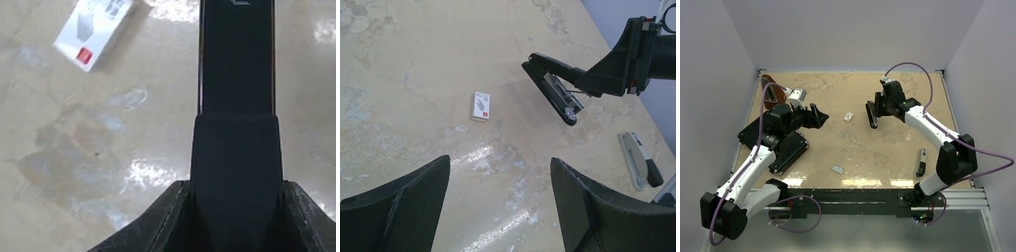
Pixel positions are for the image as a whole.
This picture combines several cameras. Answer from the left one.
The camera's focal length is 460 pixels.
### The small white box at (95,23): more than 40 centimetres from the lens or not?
No.

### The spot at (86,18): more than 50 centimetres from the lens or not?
No.

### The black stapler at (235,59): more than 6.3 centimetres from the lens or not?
Yes.

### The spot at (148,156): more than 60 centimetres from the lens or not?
No.

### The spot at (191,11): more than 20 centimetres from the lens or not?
Yes.

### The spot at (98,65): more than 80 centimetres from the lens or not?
No.

